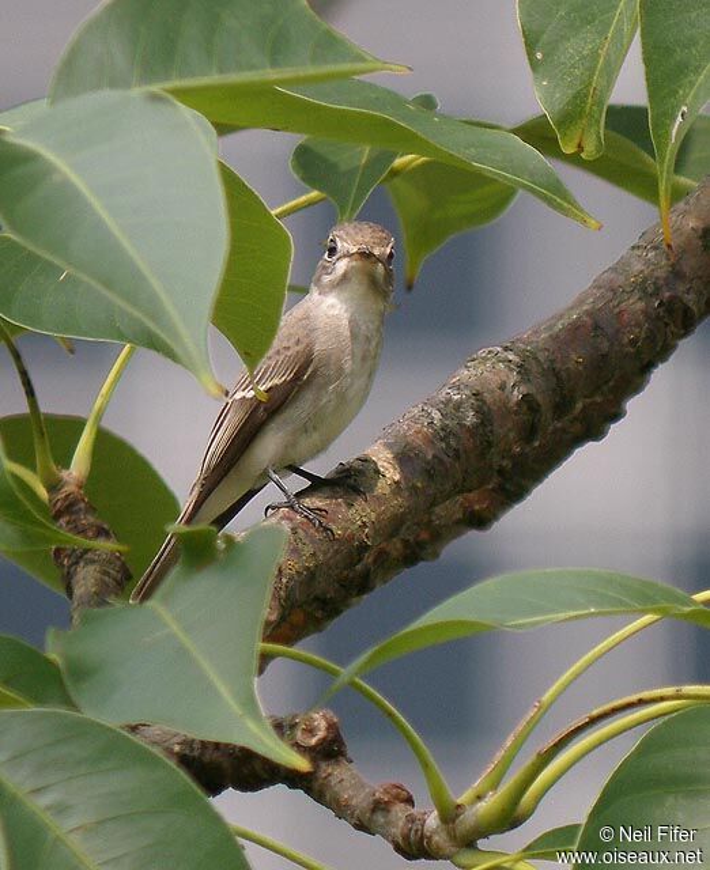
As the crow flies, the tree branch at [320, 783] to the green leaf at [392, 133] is 17.0 cm.
